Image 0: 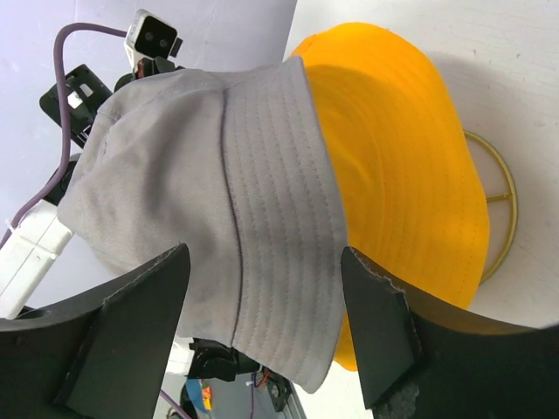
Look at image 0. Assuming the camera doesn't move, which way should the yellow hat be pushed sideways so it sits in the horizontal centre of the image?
Left.

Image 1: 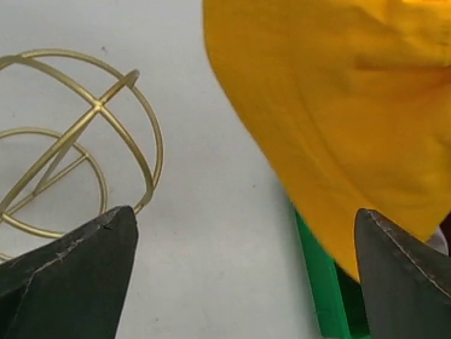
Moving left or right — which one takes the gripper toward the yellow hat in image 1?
Right.

